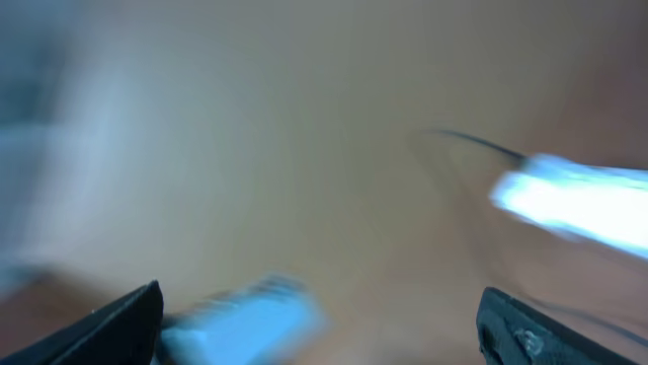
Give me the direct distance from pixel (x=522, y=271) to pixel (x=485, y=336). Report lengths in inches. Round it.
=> 12
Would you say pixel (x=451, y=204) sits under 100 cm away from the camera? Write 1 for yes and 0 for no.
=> 1
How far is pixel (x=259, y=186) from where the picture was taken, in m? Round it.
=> 0.71
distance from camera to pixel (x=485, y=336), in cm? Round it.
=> 9
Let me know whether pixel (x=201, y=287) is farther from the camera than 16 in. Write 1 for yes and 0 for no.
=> 1
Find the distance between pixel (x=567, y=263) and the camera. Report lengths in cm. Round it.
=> 30
